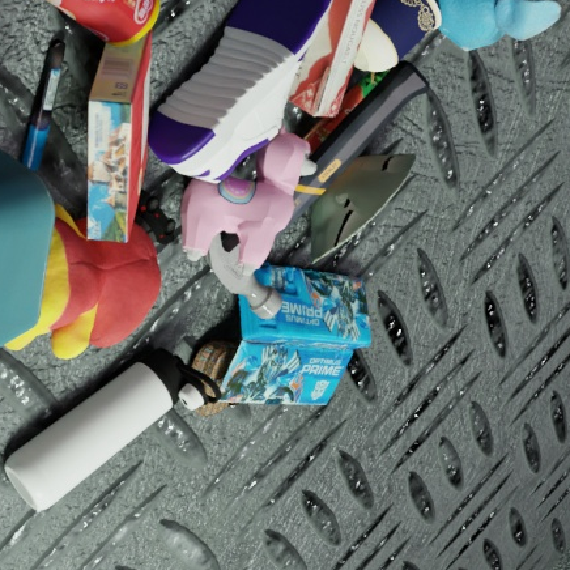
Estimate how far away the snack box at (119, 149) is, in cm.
106.3
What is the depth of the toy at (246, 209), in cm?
124.1
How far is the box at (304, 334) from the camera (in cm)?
145.2
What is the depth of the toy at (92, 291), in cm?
111.3
